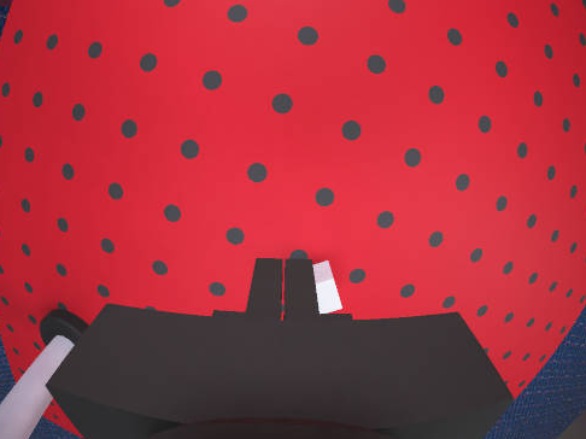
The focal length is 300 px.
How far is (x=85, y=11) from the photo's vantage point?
173mm

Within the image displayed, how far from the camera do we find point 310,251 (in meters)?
0.253

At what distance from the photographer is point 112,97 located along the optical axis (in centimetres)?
20.2

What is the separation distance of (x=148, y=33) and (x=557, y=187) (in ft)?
1.382

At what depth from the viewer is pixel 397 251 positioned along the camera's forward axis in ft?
0.842

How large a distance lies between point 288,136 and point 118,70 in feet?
0.492

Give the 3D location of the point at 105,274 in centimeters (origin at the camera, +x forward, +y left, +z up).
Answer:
(25.6, 18.2, -5.7)

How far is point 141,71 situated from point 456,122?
0.259 m

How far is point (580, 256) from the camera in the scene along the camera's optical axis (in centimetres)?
27.7

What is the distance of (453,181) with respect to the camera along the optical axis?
0.778ft

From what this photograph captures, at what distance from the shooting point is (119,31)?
184 millimetres

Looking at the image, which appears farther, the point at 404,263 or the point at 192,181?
the point at 404,263

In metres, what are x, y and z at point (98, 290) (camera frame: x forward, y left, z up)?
(0.262, 0.198, -0.076)

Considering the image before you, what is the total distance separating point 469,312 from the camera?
0.943 feet

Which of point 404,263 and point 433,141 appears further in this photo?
point 404,263

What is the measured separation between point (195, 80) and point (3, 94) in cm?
22.3

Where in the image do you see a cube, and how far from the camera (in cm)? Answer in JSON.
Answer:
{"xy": [326, 288], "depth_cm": 23.1}
